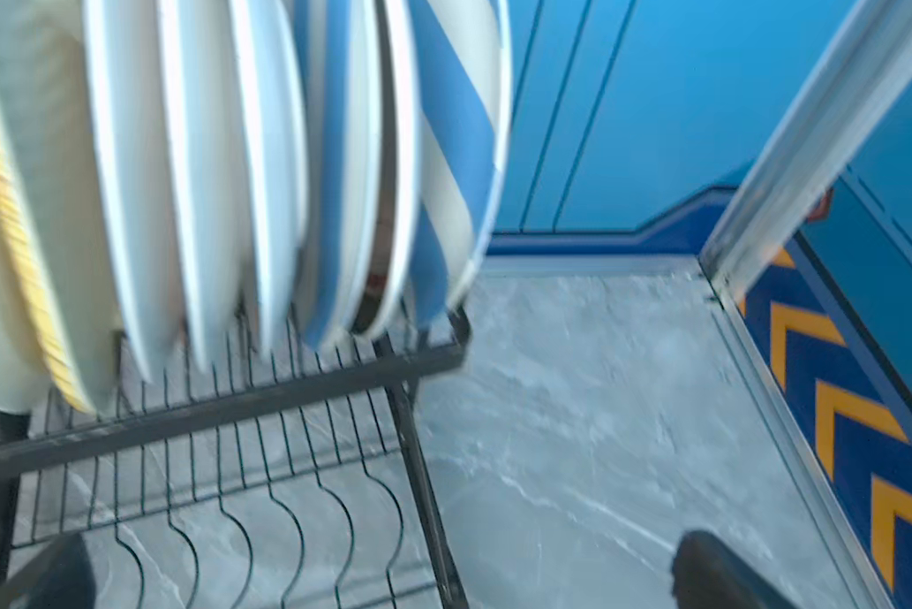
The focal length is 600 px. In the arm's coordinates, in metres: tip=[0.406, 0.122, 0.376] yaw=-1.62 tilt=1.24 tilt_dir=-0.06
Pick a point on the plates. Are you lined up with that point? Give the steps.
Plates: pixel (198, 122)
Where the gripper would land if lowered vertically: below the image
Error right in the image: about -0.054 m
Error up in the image: about 0.115 m
Image right, in the arm's axes = (cos(yaw), sin(yaw)) = (cos(-1.62), sin(-1.62)) = (-0.049, -0.999)
Image up, in the arm's axes = (-sin(yaw), cos(yaw)) = (0.999, -0.049)
Move = error right * image right + error up * image up = -0.054 * (-0.049, -0.999) + 0.115 * (0.999, -0.049) = (0.118, 0.048) m
Goal = tip + move = (0.406, 0.122) + (0.118, 0.048) = (0.524, 0.170) m
Length of the move = sqrt(0.118^2 + 0.048^2) = 0.127 m
Lined up (within 0.02 m)? 0.127 >= 0.02, so no
